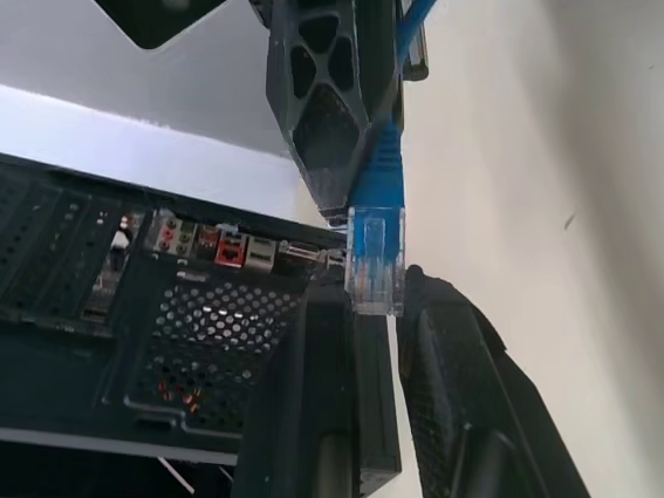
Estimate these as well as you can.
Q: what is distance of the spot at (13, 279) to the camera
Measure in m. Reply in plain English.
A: Judging by eye, the spot at (13, 279) is 0.281 m from the camera.
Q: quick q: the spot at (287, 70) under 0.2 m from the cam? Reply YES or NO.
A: YES
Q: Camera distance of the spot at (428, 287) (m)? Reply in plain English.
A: In this image, the depth of the spot at (428, 287) is roughly 0.082 m.
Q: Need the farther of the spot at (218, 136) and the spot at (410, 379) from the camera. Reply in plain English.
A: In terms of distance to the camera, between the spot at (218, 136) and the spot at (410, 379) the larger belongs to the spot at (218, 136).
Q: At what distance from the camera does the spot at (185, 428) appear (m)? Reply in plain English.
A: The depth of the spot at (185, 428) is 0.250 m.
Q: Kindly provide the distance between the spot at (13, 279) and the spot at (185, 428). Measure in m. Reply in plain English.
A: A straight line from the spot at (13, 279) to the spot at (185, 428) would be 0.143 m long.
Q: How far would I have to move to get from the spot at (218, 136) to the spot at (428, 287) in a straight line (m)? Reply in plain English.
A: The vector from the spot at (218, 136) to the spot at (428, 287) has a length of 0.874 m.
